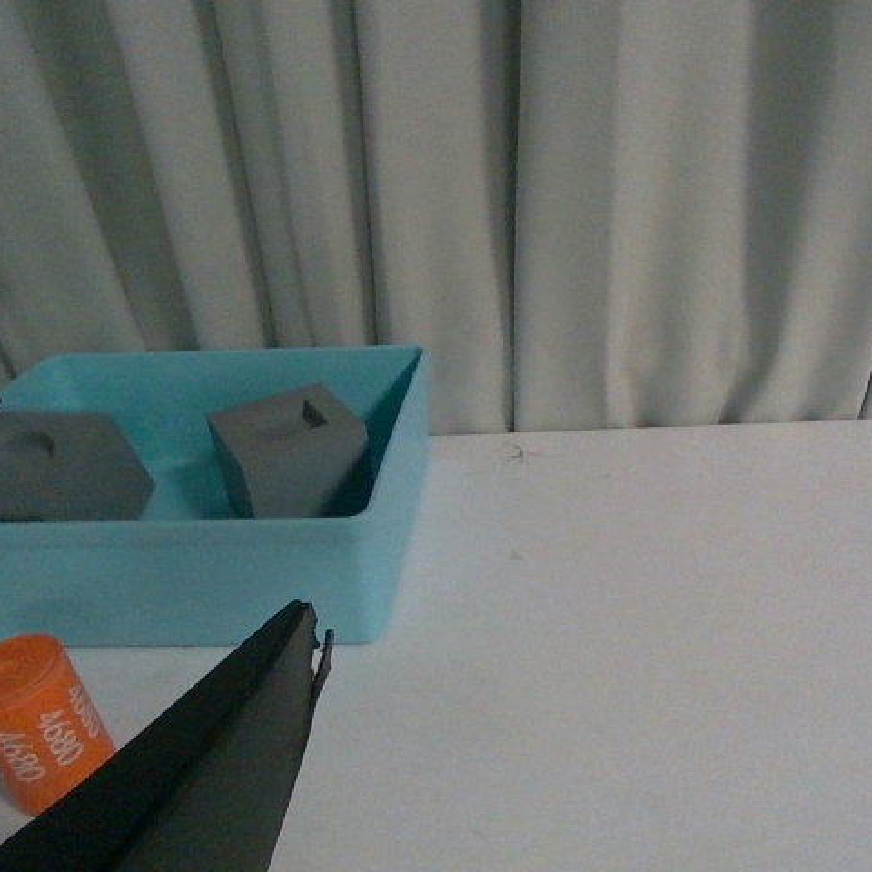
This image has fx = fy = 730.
In the wrist camera image, what side-to-side and up-down translation aligns the tool tip with the orange cylinder in mm?
left 230 millimeters, down 187 millimeters
Is the blue box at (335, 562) on the gripper's right or left side?
left
How much does the wrist need to advance for the fingertips to be even with the orange cylinder in mm?
142 millimeters
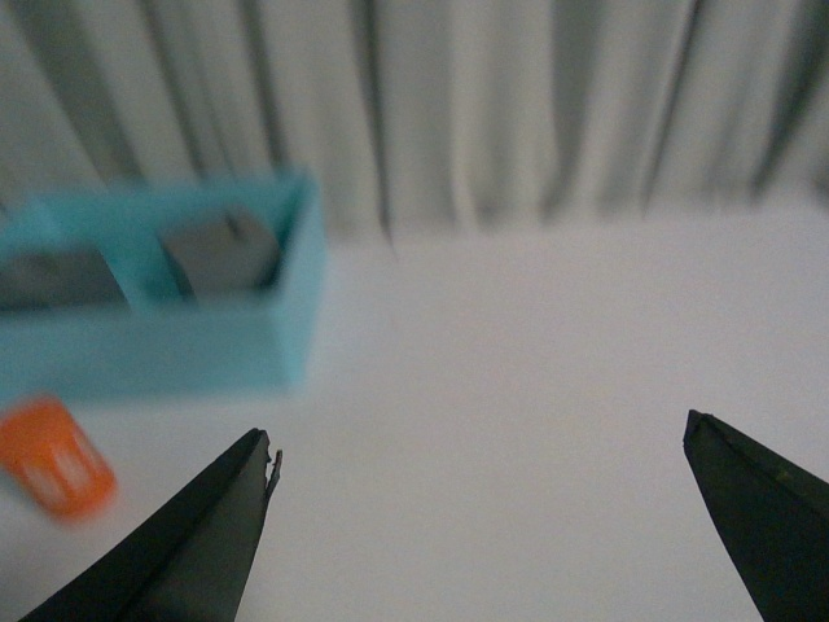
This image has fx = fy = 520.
In the wrist camera image, what side-to-side and up-down translation aligns the tool tip with the orange cylinder in mm?
left 238 millimeters, down 164 millimeters
How much does the wrist need to advance for the fingertips to be even with the orange cylinder in mm?
157 millimeters
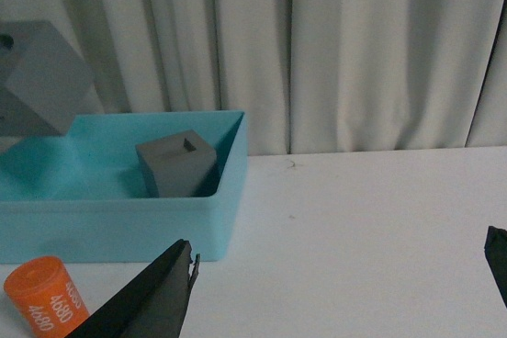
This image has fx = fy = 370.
In the wrist camera image, what side-to-side and up-down translation aligns the tool tip with the orange cylinder in mm?
left 230 millimeters, down 187 millimeters
How much does the wrist need to advance for the fingertips to be even with the orange cylinder in mm?
141 millimeters
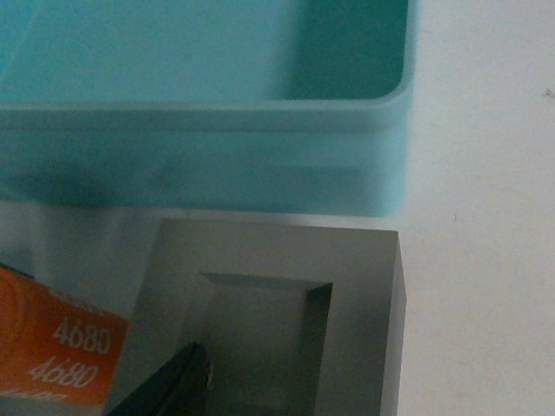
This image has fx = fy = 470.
In the wrist camera image, what side-to-side and up-down translation aligns the tool tip with the blue box at (239, 82) in mm?
left 72 millimeters, up 8 millimeters
How much does the wrist need to advance for the fingertips to be even with the blue box at (239, 82) in mm?
235 millimeters
